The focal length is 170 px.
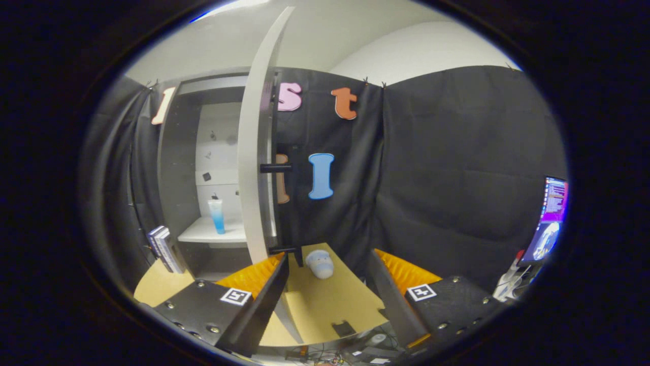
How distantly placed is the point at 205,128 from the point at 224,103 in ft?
0.540

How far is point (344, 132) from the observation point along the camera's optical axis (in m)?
1.001

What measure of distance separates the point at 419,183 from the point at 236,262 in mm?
1046

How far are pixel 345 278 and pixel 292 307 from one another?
299mm

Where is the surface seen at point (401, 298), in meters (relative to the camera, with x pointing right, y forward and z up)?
(0.041, 0.068, -0.071)

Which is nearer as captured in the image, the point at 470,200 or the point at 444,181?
the point at 470,200

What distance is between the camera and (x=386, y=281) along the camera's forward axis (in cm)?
9.6

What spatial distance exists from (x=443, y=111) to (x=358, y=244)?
1210 millimetres

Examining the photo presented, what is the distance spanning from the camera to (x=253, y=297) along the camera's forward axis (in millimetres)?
70

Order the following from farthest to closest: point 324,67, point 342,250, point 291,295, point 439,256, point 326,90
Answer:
point 324,67 > point 342,250 > point 326,90 > point 439,256 > point 291,295

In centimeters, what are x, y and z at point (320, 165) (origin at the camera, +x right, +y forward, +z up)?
(-5.4, 98.0, 16.5)

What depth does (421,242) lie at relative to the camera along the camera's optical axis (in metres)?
0.838

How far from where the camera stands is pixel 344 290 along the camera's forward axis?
591mm

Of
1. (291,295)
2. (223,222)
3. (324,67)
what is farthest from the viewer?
(324,67)

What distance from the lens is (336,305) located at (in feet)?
1.614

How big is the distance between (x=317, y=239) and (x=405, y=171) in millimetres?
767

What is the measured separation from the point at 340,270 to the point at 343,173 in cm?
66.7

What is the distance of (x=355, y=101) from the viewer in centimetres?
98.2

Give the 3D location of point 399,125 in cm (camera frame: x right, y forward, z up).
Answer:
(47.3, 96.7, 49.3)

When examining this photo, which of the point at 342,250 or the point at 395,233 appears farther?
the point at 342,250

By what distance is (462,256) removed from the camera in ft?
1.905

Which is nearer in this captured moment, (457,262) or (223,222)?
(223,222)

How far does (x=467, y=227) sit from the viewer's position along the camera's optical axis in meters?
0.589
